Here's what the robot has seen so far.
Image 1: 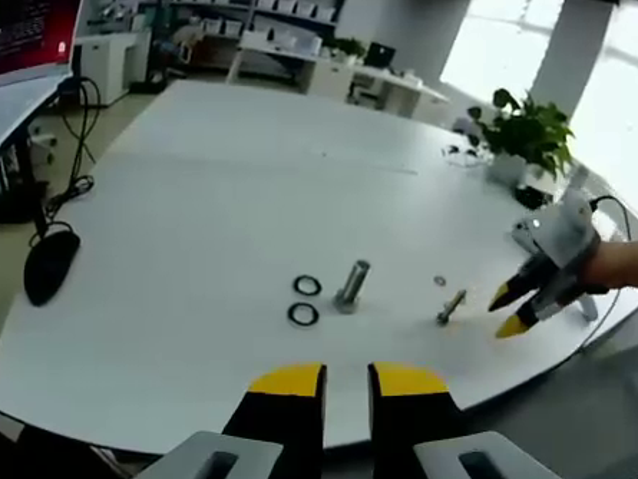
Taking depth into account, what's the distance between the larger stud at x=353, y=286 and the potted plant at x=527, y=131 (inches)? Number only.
36.7
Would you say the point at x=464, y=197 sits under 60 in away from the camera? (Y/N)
Y
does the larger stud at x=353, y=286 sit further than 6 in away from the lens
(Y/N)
Y
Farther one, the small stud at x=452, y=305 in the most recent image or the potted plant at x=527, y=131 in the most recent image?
potted plant
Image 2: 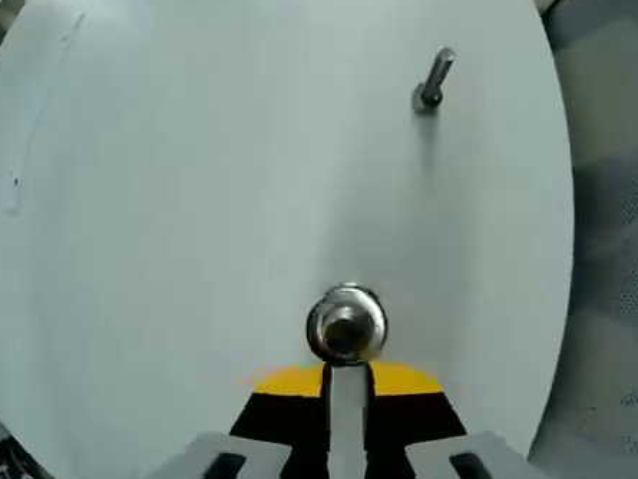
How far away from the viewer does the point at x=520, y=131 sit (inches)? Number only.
6.8
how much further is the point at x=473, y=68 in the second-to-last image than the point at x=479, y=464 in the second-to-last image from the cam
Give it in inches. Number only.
131.5
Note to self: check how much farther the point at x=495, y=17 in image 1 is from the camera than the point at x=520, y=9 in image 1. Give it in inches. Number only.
18.4
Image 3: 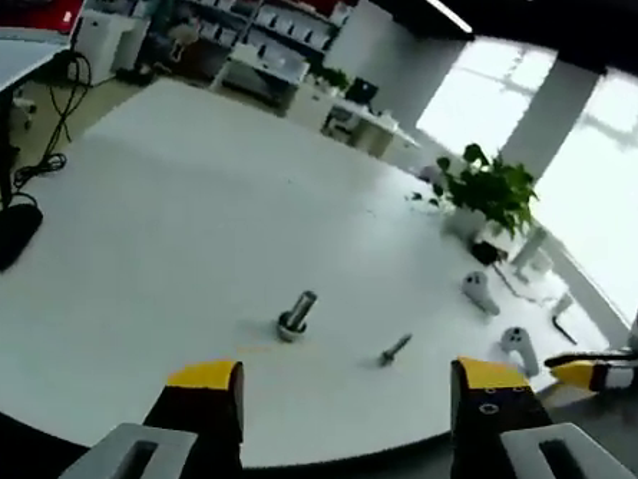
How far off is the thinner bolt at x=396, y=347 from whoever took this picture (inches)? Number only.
14.5
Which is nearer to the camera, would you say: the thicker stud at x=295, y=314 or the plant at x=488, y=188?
thicker stud
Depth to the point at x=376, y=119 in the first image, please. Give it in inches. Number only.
43.2
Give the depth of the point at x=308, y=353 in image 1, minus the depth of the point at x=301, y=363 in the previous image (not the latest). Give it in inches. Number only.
4.5
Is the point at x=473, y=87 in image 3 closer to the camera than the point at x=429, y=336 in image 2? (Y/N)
N
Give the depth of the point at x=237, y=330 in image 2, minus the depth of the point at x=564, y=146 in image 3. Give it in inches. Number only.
-68.6
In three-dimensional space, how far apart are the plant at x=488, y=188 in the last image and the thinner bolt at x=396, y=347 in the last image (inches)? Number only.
32.5
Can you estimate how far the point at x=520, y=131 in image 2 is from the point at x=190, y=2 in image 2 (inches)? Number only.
12.7
